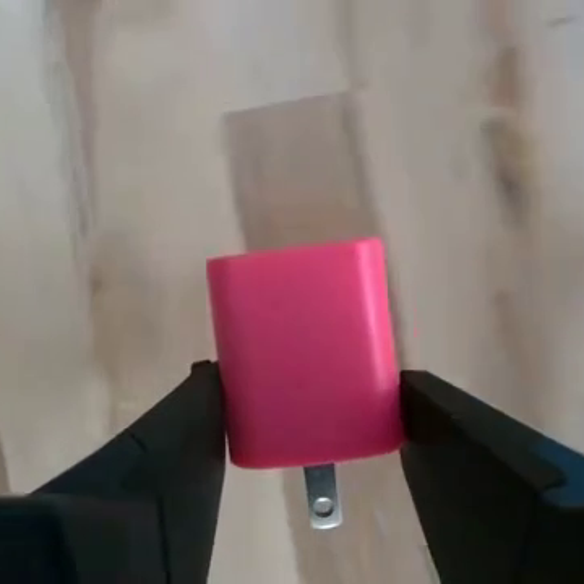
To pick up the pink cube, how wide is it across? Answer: 3 cm.
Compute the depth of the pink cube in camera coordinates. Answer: 9 cm.
